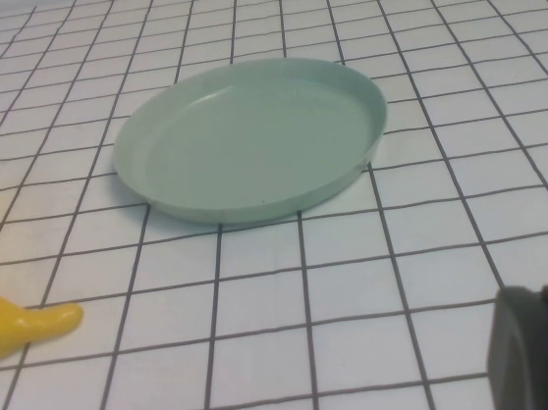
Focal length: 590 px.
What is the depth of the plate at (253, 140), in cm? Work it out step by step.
Actual span ≈ 18.6 cm
Edges: (114, 162), (385, 121)
Apparent span = √((385 - 114)² + (162 - 121)²) = 274 px
Distance = focal length · actual span / apparent span = 590 · 18.6 / 274 = 40.1 cm
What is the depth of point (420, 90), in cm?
46.0
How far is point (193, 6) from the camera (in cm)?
63.5
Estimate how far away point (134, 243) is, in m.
0.37
